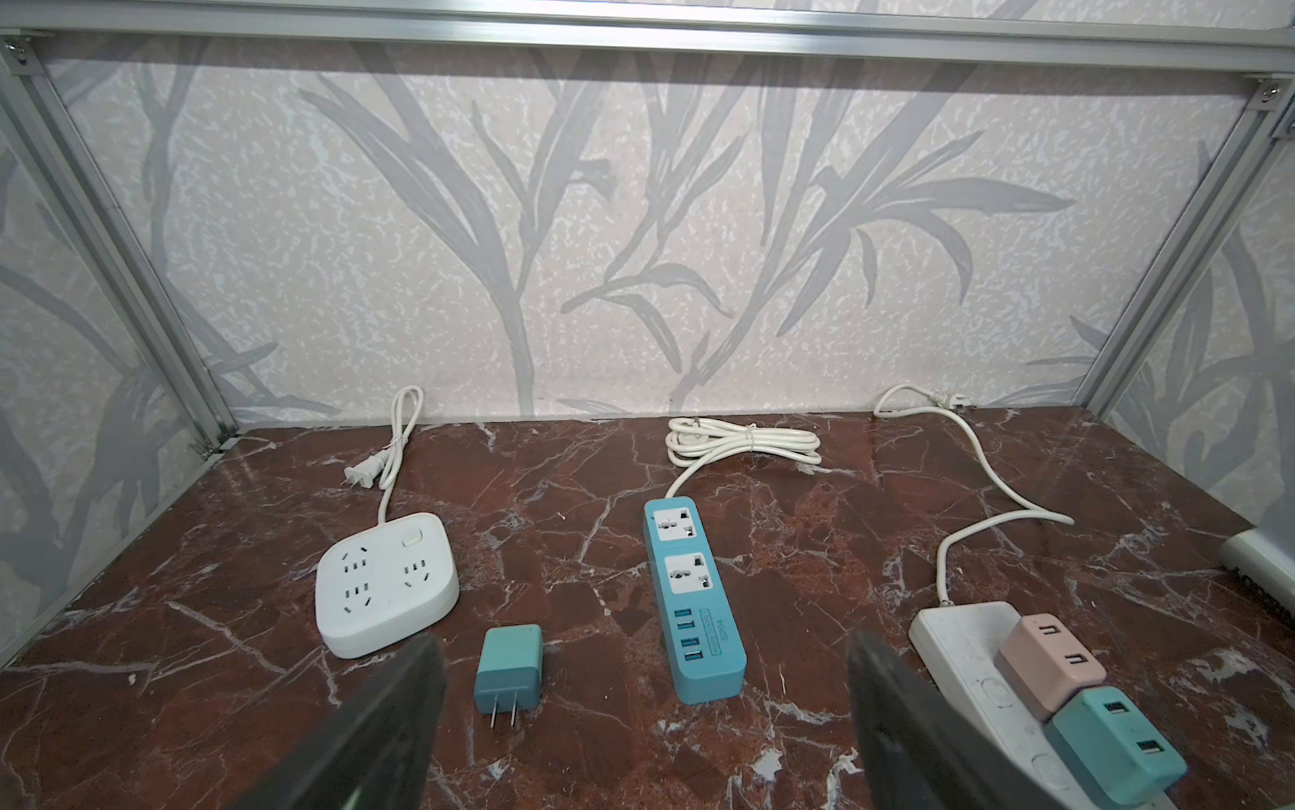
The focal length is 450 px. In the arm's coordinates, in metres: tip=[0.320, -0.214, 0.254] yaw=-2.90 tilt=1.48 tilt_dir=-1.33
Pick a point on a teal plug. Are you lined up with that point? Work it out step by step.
Teal plug: at (510, 667)
Going straight down, the gripper lands: below the image
Offset right in the image: about -0.080 m
Offset up in the image: about 0.124 m
Image right, in the arm's axes = (cos(yaw), sin(yaw)) = (cos(-2.90), sin(-2.90)) = (-0.971, -0.239)
Image up, in the arm's axes = (-sin(yaw), cos(yaw)) = (0.239, -0.971)
Move = offset right * image right + offset up * image up = -0.080 * (-0.971, -0.239) + 0.124 * (0.239, -0.971) = (0.107, -0.101) m
Goal = tip + move = (0.320, -0.214) + (0.107, -0.101) = (0.427, -0.315) m
Distance to move = sqrt(0.107^2 + (-0.101)^2) = 0.147 m
Lined up (within 0.02 m)? 0.147 >= 0.02, so no
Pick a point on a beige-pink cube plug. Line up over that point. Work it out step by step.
Beige-pink cube plug: at (1045, 665)
Going straight down, the gripper lands: below the image
Offset right in the image: about 0.259 m
Offset up in the image: about 0.102 m
Image right, in the arm's axes = (cos(yaw), sin(yaw)) = (cos(-2.90), sin(-2.90)) = (-0.971, -0.239)
Image up, in the arm's axes = (-sin(yaw), cos(yaw)) = (0.239, -0.971)
Move = offset right * image right + offset up * image up = 0.259 * (-0.971, -0.239) + 0.102 * (0.239, -0.971) = (-0.227, -0.161) m
Goal = tip + move = (0.320, -0.214) + (-0.227, -0.161) = (0.093, -0.375) m
Distance to move = sqrt((-0.227)^2 + (-0.161)^2) = 0.278 m
Already lined up (within 0.02 m)? 0.278 >= 0.02, so no
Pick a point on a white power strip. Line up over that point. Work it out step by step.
White power strip: at (960, 634)
Going straight down, the gripper lands: below the image
Offset right in the image: about 0.246 m
Offset up in the image: about 0.144 m
Image right, in the arm's axes = (cos(yaw), sin(yaw)) = (cos(-2.90), sin(-2.90)) = (-0.971, -0.239)
Image up, in the arm's axes = (-sin(yaw), cos(yaw)) = (0.239, -0.971)
Move = offset right * image right + offset up * image up = 0.246 * (-0.971, -0.239) + 0.144 * (0.239, -0.971) = (-0.204, -0.199) m
Goal = tip + move = (0.320, -0.214) + (-0.204, -0.199) = (0.116, -0.413) m
Distance to move = sqrt((-0.204)^2 + (-0.199)^2) = 0.285 m
Already lined up (within 0.02 m)? 0.285 >= 0.02, so no
